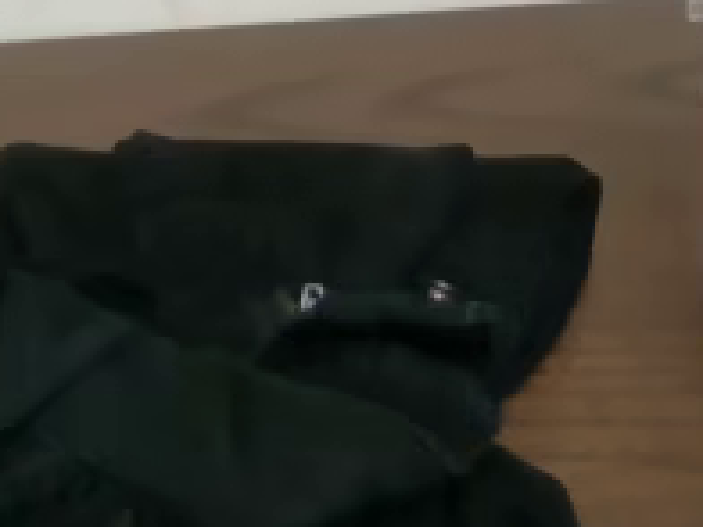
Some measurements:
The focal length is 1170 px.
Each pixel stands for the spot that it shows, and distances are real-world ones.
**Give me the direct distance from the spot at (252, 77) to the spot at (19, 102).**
Around 4.3 inches.

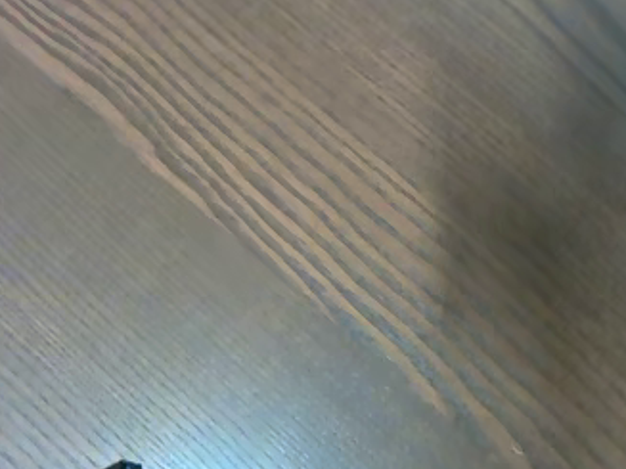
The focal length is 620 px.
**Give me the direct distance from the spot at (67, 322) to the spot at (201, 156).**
Around 4.1 inches.

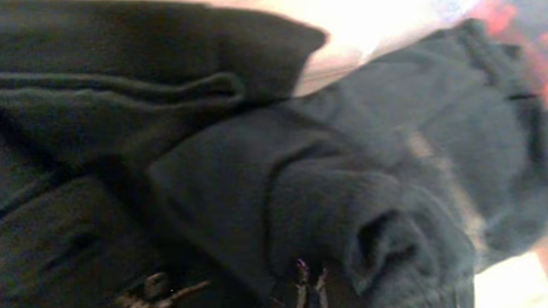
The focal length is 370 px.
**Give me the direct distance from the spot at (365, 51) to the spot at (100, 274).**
Around 7.0 inches.

